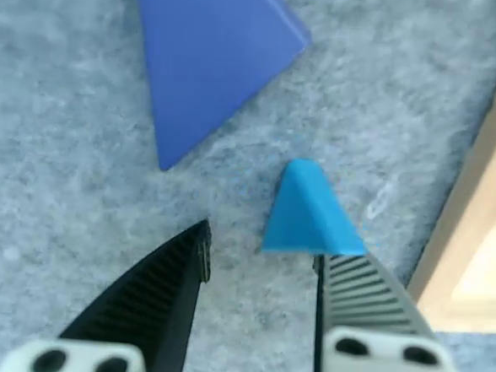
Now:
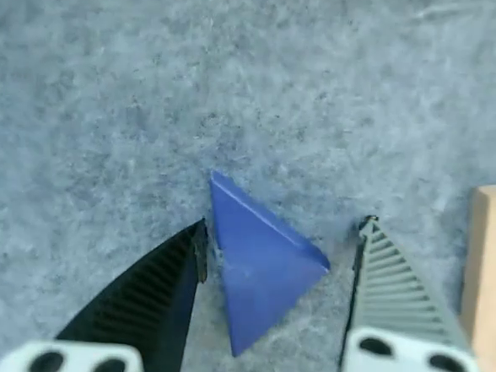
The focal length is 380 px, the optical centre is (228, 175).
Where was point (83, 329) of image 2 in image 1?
on the gripper
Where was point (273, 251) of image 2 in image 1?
[230, 10]
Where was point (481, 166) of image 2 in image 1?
out of view
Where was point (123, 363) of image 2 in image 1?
on the gripper
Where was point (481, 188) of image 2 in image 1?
out of view
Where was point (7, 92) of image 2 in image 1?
out of view
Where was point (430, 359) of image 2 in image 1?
on the gripper
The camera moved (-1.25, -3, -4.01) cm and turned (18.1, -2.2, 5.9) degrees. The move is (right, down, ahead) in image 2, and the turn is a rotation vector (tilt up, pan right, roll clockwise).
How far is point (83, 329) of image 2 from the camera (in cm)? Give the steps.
Match in image 1: it moves with the camera, so can't triangulate
Depth ≈ 8.1 cm
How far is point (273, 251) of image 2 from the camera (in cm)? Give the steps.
Match in image 1: (230, 10)
Lens distortion: small
Without the rotation = (230, 10) rotated by (-18.1, 2.2, -5.9) degrees = (234, 139)
Disparity in y = 139 − 251 = -112 px
Pixels from centre = 139 − 175 = -36 px
Depth = (focal length × move down − pixels from centre × move ahead) / disparity = (380 × (-3) − (-36) × (-4.01)) / (-112) = (-1140 − 144.36) / (-112) = -1284.36 / (-112) = 11.5 cm
